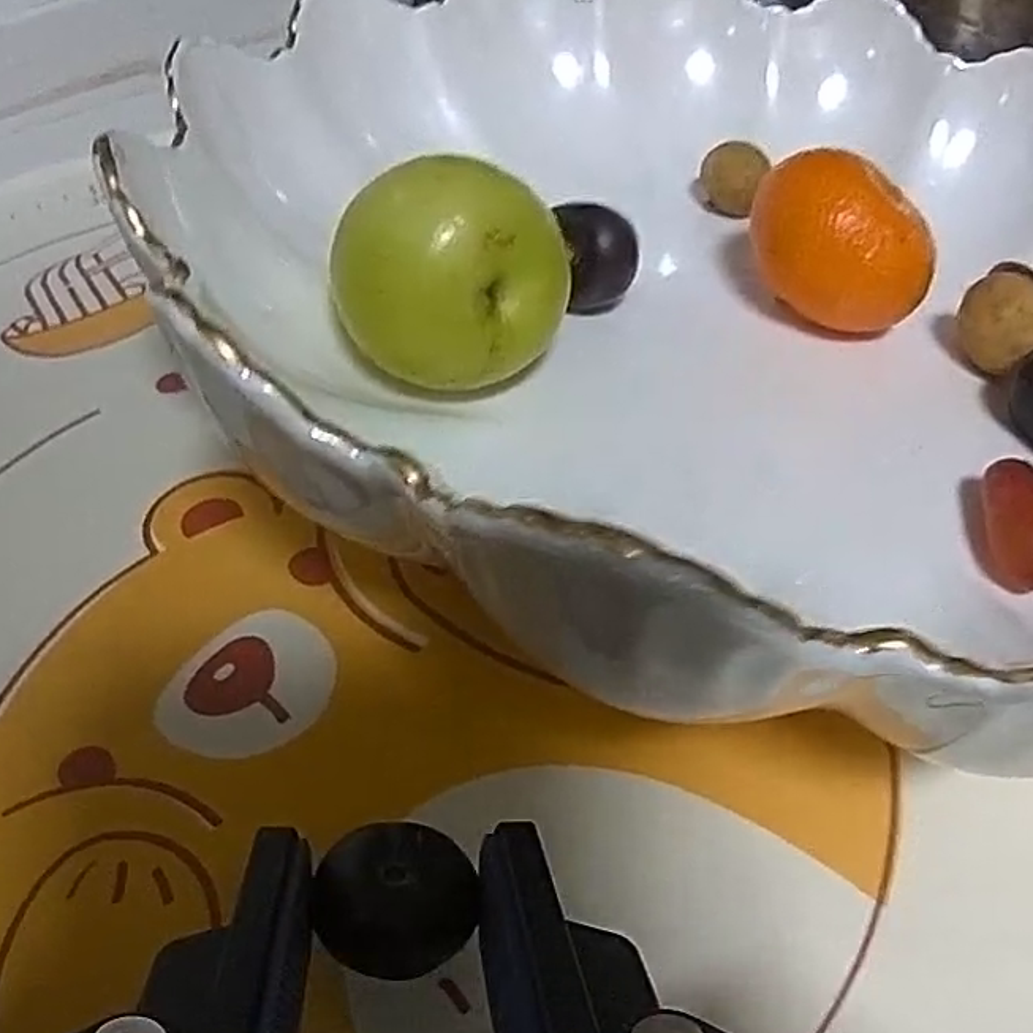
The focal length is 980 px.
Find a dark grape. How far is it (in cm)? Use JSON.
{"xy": [396, 904], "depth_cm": 11.0}
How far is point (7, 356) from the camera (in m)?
0.240
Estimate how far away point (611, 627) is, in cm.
10.1
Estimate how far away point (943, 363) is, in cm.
21.0
